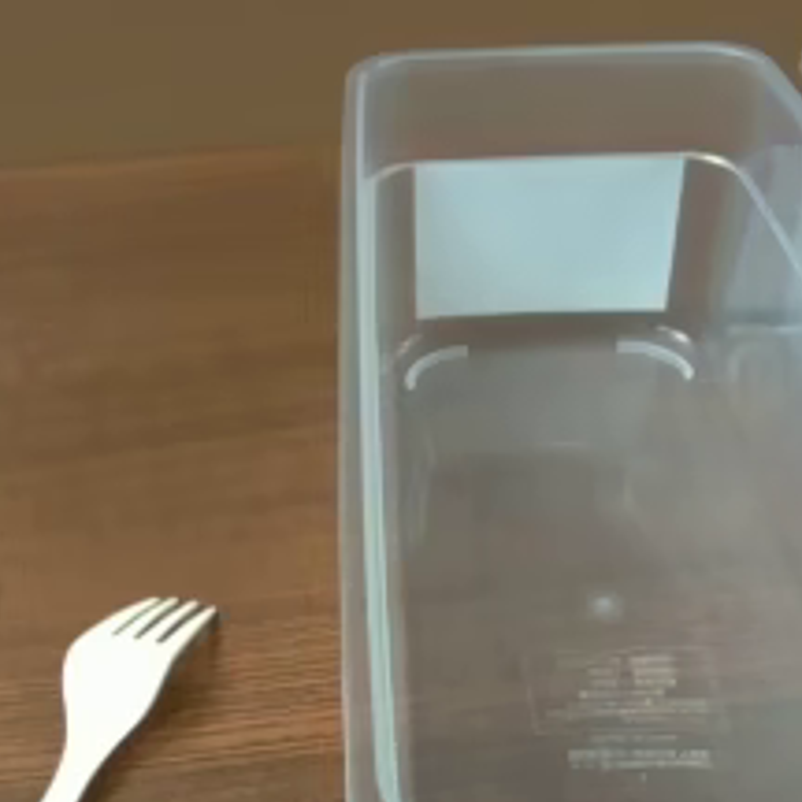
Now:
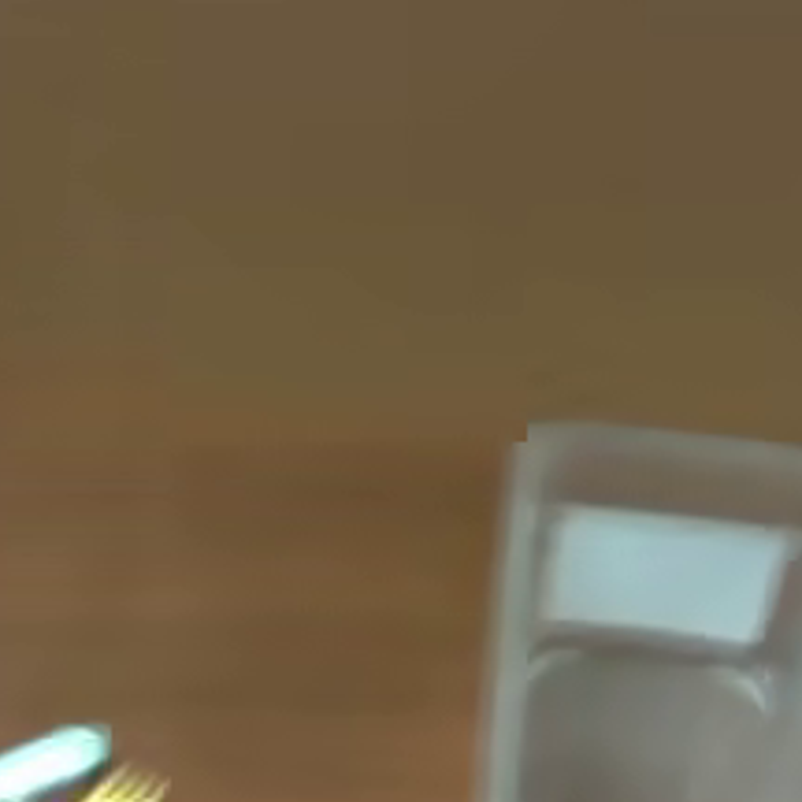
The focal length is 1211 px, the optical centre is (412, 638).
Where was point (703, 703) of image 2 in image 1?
[616, 376]
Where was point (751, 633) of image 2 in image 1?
[661, 296]
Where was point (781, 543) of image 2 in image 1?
[679, 169]
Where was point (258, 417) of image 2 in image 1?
[70, 181]
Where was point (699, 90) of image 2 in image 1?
out of view
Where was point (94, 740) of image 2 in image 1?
out of view
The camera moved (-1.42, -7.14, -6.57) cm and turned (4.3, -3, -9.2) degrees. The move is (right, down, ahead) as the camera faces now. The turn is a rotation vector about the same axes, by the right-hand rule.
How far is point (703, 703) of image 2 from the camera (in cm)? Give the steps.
In image 1: (616, 376)
Lens distortion: small
With the camera's turn undone = (616, 376) rotated by (-4.3, 3, 9.2) degrees = (711, 508)
Shift in y = 508 - 703 = -195 px
Pixels from centre = 508 - 638 = -130 px
Depth = (focal length * move down - pixels from centre * move ahead) / shift = (1211 * (-7.14) - (-130) * (-6.57)) / (-195) = (-8646.54 - 854.1) / (-195) = -9500.64 / (-195) = 48.7 cm
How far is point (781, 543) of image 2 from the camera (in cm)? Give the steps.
In image 1: (679, 169)
Lens distortion: small
With the camera's turn undone = (679, 169) rotated by (-4.3, 3, 9.2) degrees = (803, 317)
Shift in y = 317 - 543 = -226 px
Pixels from centre = 317 - 638 = -321 px
Depth = (focal length * move down - pixels from centre * move ahead) / shift = (1211 * (-7.14) - (-321) * (-6.57)) / (-226) = (-8646.54 - 2108.97) / (-226) = -10755.51 / (-226) = 47.6 cm
